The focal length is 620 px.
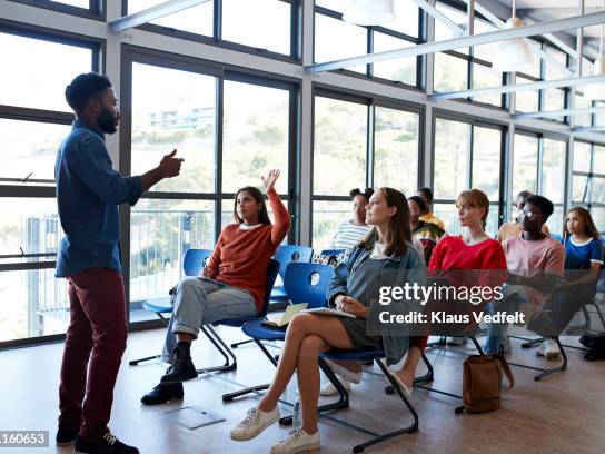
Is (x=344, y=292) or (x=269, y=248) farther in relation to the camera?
(x=269, y=248)

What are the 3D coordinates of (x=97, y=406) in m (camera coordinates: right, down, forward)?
(-0.87, 0.76, 2.62)

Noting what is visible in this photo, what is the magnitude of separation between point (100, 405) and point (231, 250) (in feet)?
4.81

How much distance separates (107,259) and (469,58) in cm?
763

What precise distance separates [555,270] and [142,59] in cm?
369

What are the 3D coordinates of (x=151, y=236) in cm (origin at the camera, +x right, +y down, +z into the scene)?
(-135, 8, 558)

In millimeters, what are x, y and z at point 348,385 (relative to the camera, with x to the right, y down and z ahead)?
(269, 925, 3620)

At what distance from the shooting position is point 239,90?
613 cm

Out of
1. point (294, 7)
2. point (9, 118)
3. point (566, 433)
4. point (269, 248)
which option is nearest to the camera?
point (566, 433)

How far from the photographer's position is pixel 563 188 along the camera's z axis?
37.9 feet

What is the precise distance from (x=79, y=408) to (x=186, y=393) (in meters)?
0.87

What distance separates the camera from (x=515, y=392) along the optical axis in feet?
12.4

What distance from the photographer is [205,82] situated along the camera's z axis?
5785 mm

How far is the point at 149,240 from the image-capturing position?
5.58 meters

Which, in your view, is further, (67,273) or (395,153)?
(395,153)

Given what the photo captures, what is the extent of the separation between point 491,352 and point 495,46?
322cm

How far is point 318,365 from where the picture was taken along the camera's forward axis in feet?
9.41

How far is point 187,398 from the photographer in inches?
139

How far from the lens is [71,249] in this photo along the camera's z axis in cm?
258

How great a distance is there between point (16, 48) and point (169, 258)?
2.21 m

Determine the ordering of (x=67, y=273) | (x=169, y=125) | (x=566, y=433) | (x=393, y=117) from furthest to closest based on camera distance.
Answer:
1. (x=393, y=117)
2. (x=169, y=125)
3. (x=566, y=433)
4. (x=67, y=273)

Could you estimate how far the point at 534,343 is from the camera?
5.11 m

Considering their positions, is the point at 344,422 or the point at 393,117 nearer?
the point at 344,422
